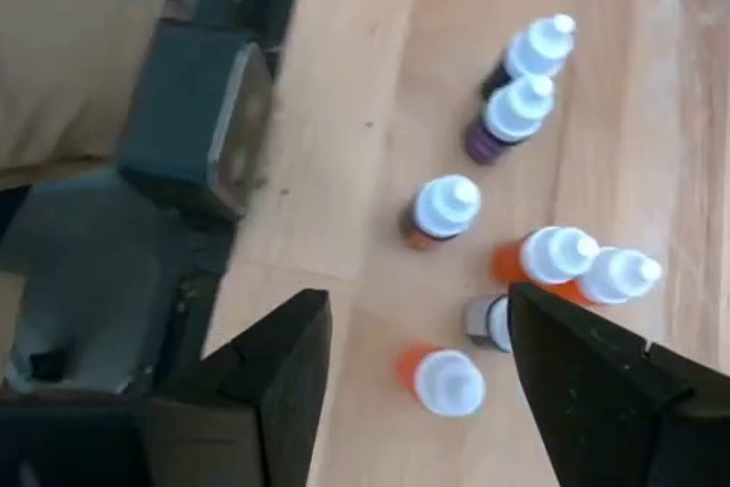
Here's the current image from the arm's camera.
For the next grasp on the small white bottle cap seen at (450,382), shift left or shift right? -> right
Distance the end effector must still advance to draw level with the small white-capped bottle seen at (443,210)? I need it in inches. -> 1.5
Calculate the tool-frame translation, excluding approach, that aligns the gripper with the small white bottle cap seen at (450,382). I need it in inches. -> 0.4 to the right and 1.2 down
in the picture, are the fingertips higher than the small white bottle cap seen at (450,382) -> yes
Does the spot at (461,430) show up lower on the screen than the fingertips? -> yes
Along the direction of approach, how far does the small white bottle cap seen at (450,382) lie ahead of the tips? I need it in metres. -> 0.011
